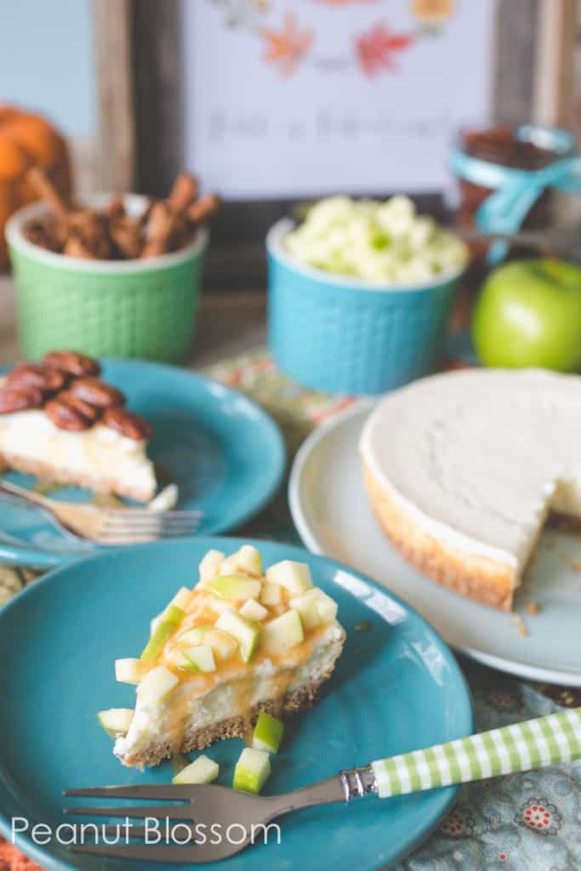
required jaw opening for the slice of cheesecake at (228, 657) (inches): 2
sensor-to-slice of cheesecake at (228, 657) distance (inches): 20
the green ramekin at (105, 297) est. width (inches): 4
the teal ramekin at (352, 325) longest visible dimension (inches): 4
object length the slice of cheesecake at (228, 657) (inches): 4
